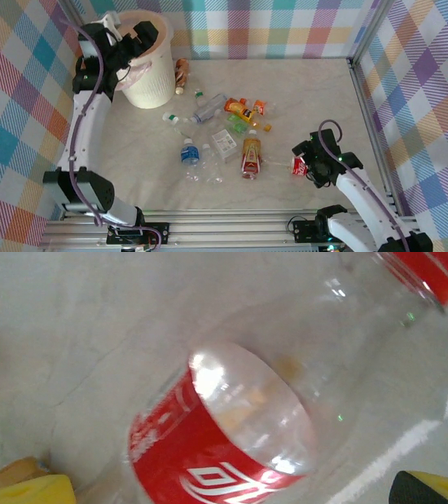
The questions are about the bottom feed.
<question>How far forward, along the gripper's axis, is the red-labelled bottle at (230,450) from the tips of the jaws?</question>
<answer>Approximately 0.9 cm.</answer>
